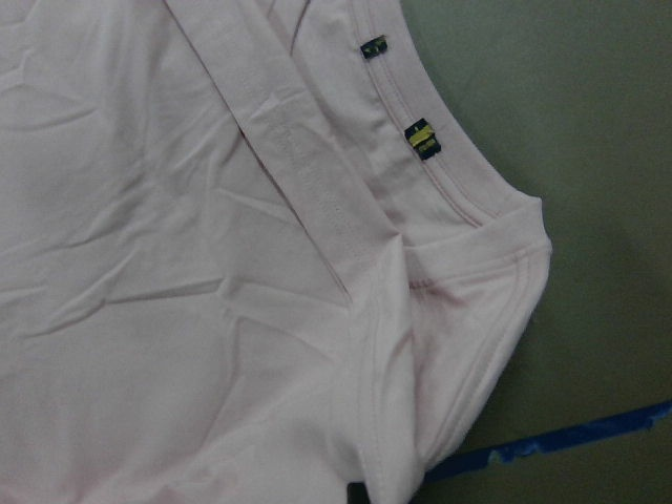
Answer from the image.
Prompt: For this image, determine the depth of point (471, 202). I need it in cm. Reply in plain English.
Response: Estimated at 23.4cm.

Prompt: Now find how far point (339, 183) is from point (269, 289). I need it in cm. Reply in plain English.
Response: Around 6.7cm.

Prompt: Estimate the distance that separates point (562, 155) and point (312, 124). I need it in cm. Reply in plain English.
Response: I get 12.1cm.

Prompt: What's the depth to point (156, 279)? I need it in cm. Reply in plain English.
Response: Maybe 26.4cm.

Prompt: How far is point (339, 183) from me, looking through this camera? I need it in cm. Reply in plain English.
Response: 24.5cm, roughly.

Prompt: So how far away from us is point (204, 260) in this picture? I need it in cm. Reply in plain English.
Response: It's 26.0cm away.

